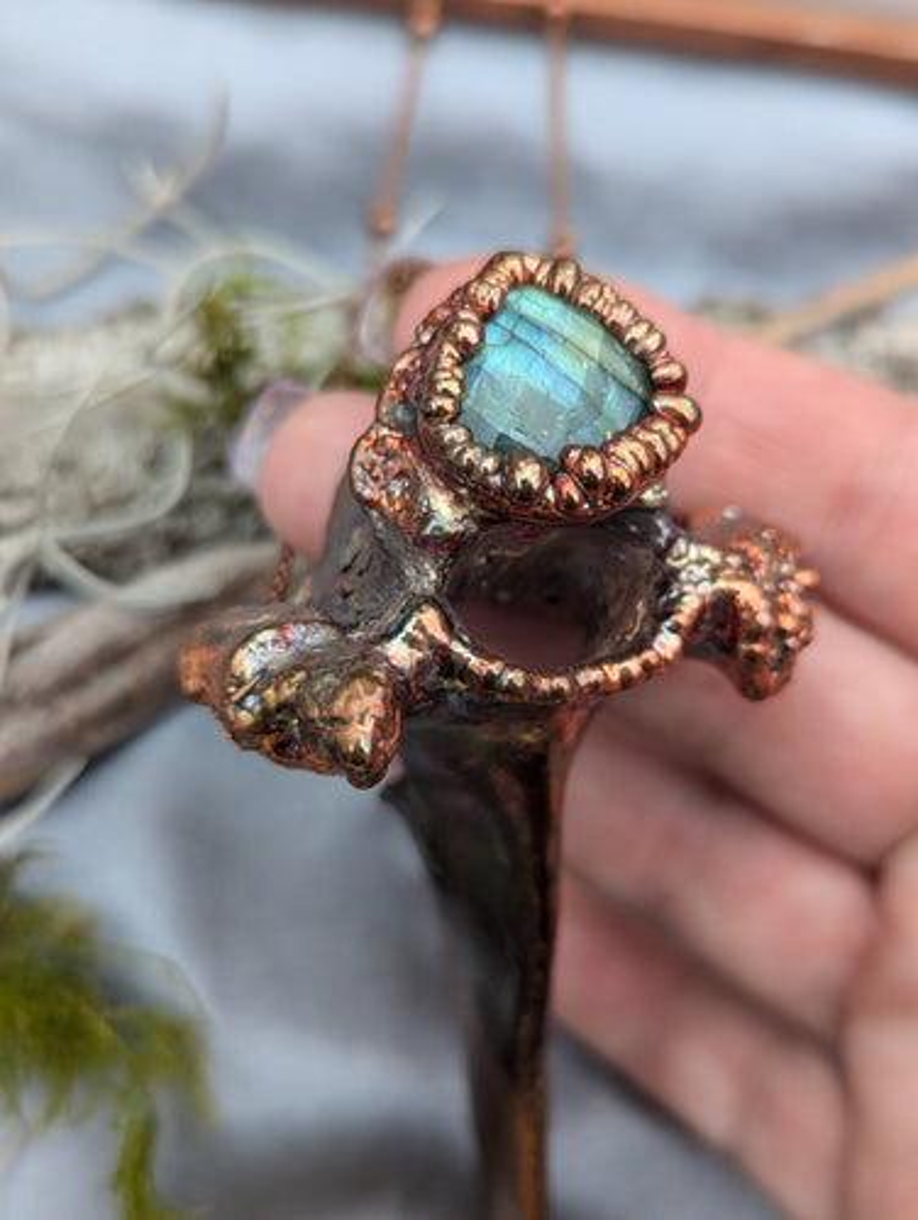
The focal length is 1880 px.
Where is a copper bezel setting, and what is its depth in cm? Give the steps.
Position in the image: (574, 462)
Opposite edges: (418, 328), (667, 469)
Size in pixels = sqrt((667 - 418)^2 + (469 - 328)^2) = 286 px
Real size: about 1.9 cm
Depth = focal length * real size / size in pixels = 1880 * 1.9 / 286 = 12.5 cm
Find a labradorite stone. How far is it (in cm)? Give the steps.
Position in the image: (550, 379)
Opposite edges: (465, 372), (650, 386)
Size in pixels = sqrt((650 - 465)^2 + (386 - 372)^2) = 186 px
Real size: about 1.2 cm
Depth = focal length * real size / size in pixels = 1880 * 1.2 / 186 = 12.1 cm
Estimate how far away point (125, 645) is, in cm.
16.0
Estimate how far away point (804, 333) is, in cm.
18.3
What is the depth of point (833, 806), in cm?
15.4
